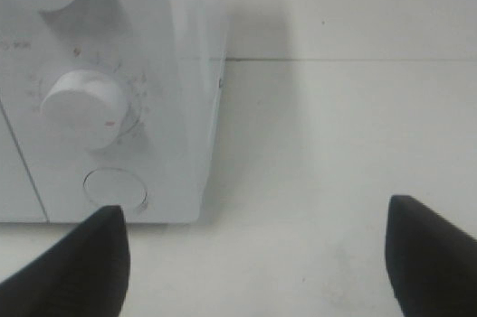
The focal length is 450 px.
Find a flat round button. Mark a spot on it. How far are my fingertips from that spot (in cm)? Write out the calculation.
Where the fingertips would meet: pixel (249, 231), depth ≈ 12.0 cm
Flat round button: pixel (114, 188), depth ≈ 26.0 cm
Forward = object depth − fingertip depth = 26.0 − 12.0 = 14.0 cm
Right of the fingertips ≈ -7.7 cm
Down from the fingertips ≈ 1.1 cm
Straight-line distance = √(forward² + right² + down²) = √(14.0² + (-7.7)² + 1.1²) = 16.0 cm
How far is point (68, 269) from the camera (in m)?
0.089
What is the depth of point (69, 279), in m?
0.090
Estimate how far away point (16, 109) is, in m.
0.230
